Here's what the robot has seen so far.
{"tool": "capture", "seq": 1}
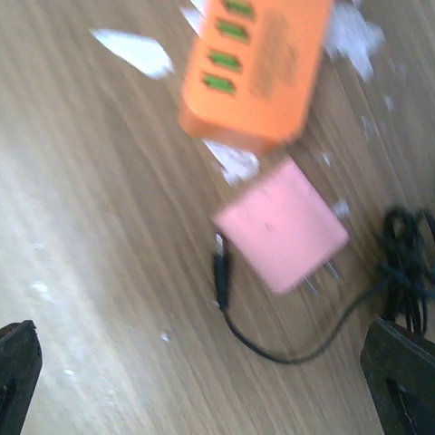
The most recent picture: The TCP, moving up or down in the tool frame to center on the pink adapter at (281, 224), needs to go 0.6 centimeters up.
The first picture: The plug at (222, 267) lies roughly 6.8 centimeters from the fingertips.
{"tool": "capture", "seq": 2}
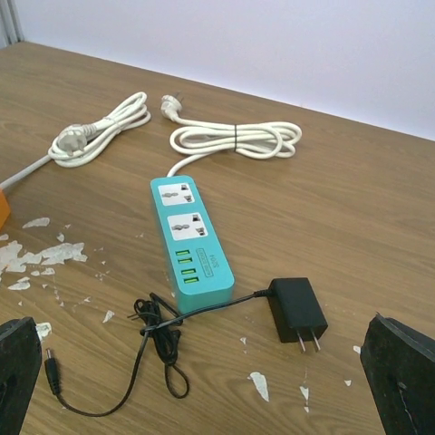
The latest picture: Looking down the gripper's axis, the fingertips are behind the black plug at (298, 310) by 15.5 centimeters.
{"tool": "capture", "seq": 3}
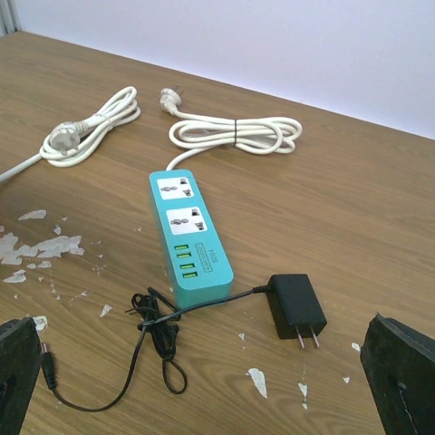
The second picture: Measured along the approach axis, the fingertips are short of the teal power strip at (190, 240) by 21.7 centimeters.
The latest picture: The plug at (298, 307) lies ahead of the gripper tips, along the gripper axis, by 15.4 centimeters.
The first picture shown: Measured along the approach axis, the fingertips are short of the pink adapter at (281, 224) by 5.7 centimeters.
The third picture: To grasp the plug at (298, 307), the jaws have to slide right.
